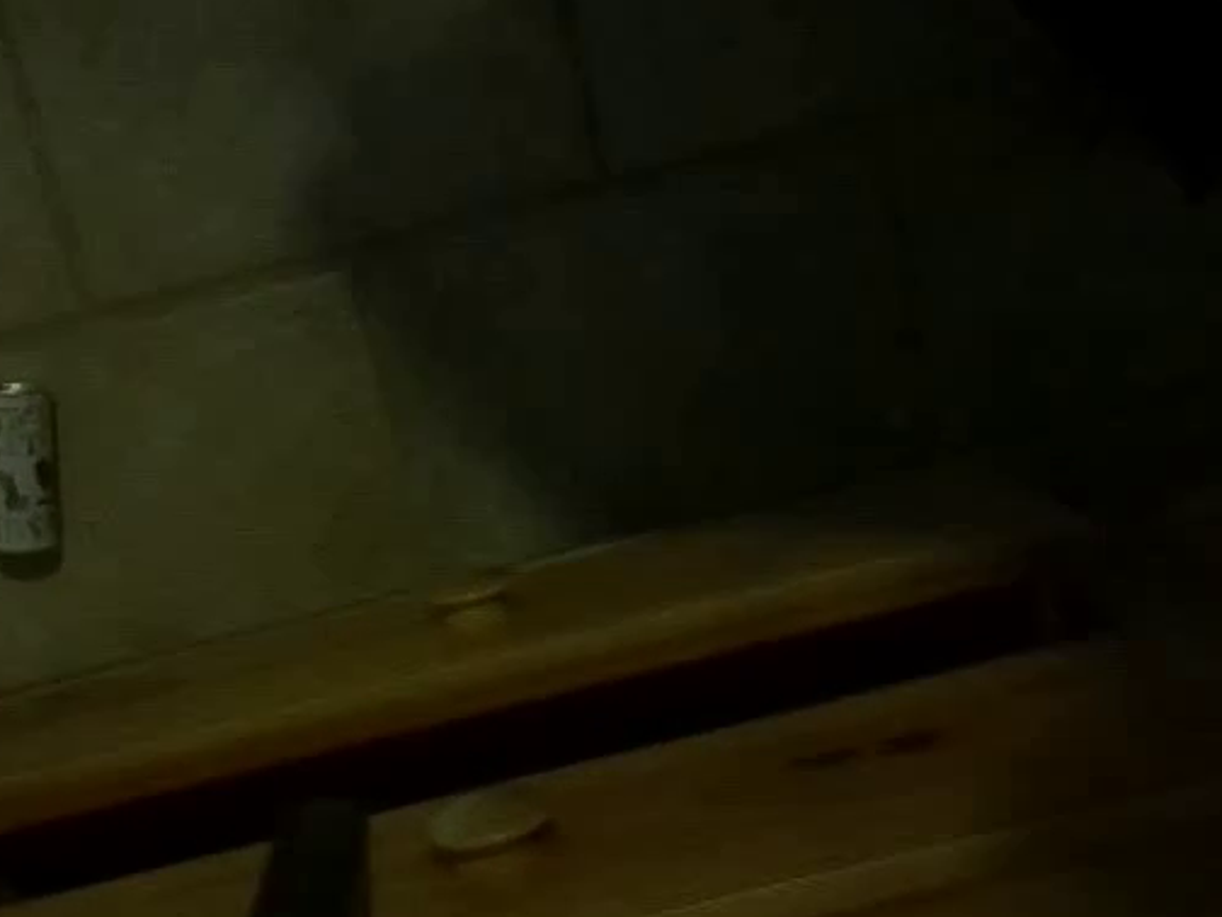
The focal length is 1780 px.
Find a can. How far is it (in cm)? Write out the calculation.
Pixel: (18, 474)
Edge pixels: (13, 381), (25, 575)
Apparent size = √((25 − 13)² + (575 − 381)²) = 194 px
Real size ≈ 11.4 cm
Distance = focal length × real size / apparent size = 1780 × 11.4 / 194 = 104.6 cm
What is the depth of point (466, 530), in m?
1.055
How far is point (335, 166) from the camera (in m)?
1.014
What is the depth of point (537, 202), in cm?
101.9
